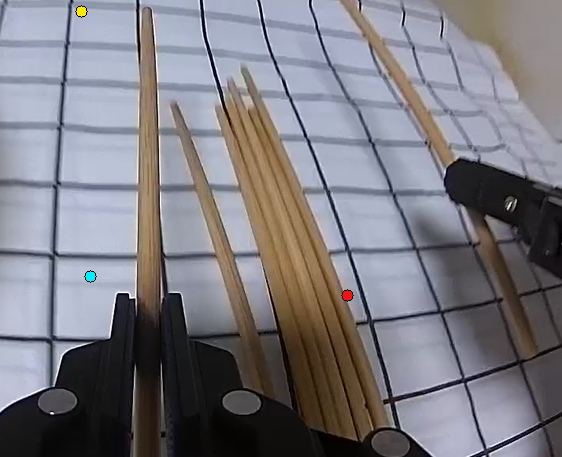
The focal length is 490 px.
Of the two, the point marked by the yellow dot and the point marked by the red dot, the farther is the point marked by the yellow dot.
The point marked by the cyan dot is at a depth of 189mm.
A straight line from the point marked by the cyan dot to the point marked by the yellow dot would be 200mm long.
